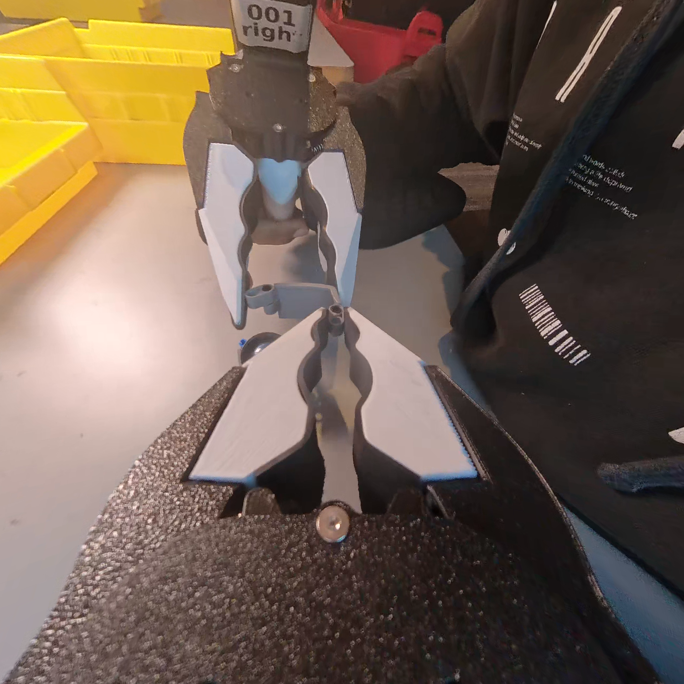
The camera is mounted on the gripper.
Question: how far is it the surface at [175, 440] to the surface at [229, 38]
Give it in mm.
Answer: 595 mm.

Question: the surface at [331, 271] vs the surface at [102, 348], which is further away
Answer: The surface at [102, 348].

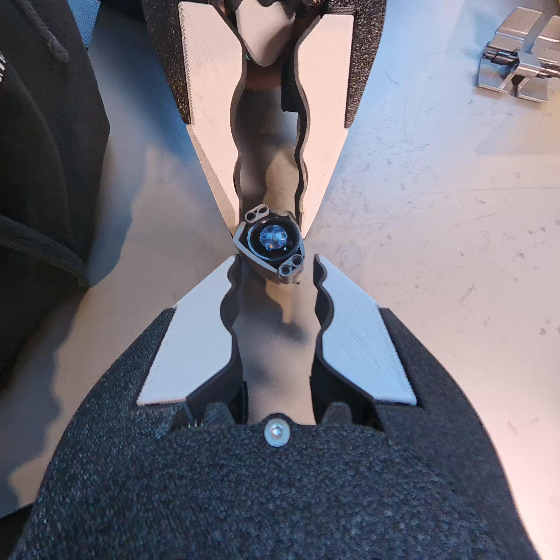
Question: how far is it the surface at [187, 542] to the surface at [526, 31]
Give it in mm.
Answer: 349 mm.

Question: the surface at [553, 143] vs the surface at [265, 505], which is further away
Answer: The surface at [553, 143].

